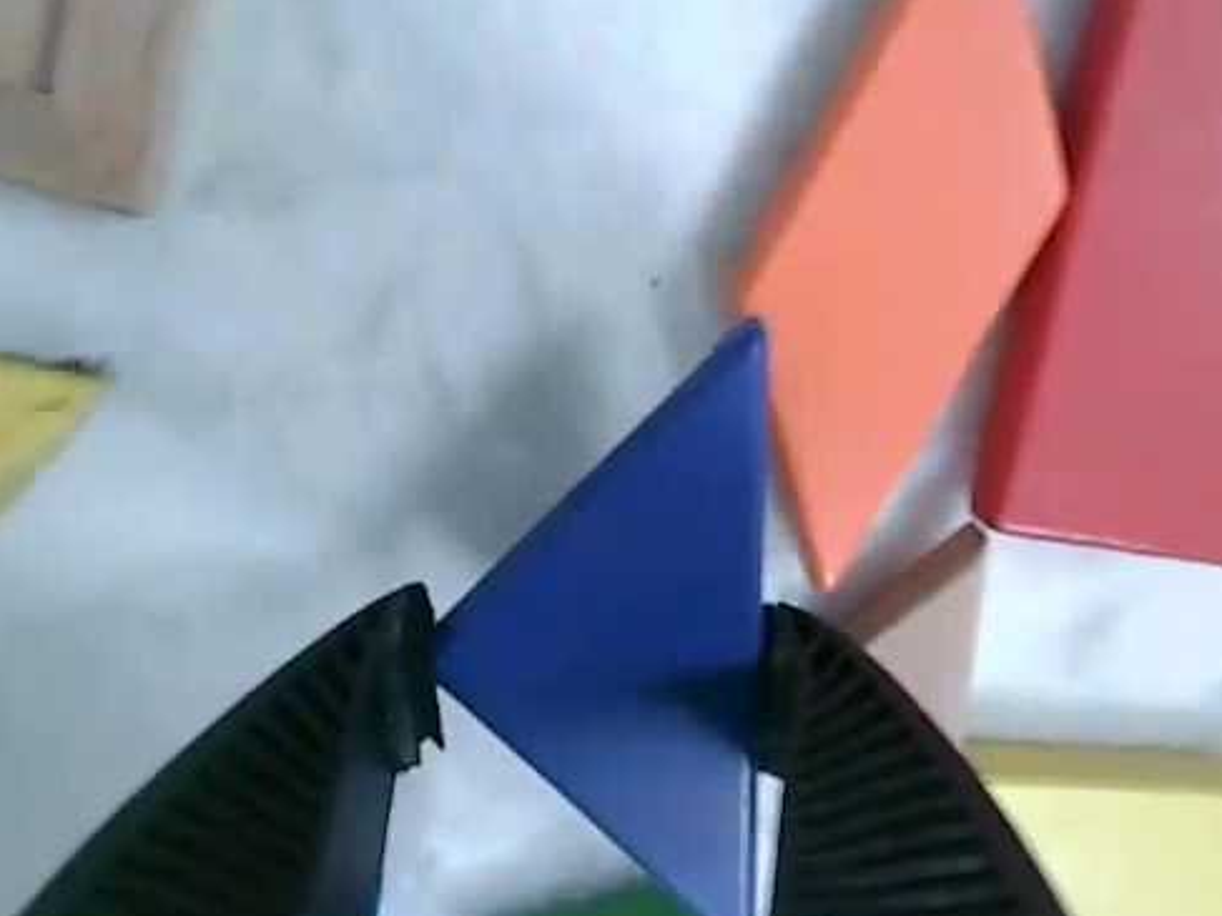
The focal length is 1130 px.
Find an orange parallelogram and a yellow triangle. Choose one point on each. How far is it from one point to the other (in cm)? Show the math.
Orange parallelogram: at (907, 222), depth ≈ 11.3 cm
Yellow triangle: at (1145, 877), depth ≈ 12.9 cm
Difference across the image ≈ 7.8 cm
Depth difference = 12.9 - 11.3 = 1.6 cm
Distance = √(difference across the image² + depth difference²) = √(7.8² + 1.6²) = 8.0 cm
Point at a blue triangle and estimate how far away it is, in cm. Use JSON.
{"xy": [631, 626], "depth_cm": 11.1}
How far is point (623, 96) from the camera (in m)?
0.112
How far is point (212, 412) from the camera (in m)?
0.123
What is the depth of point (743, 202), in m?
0.115
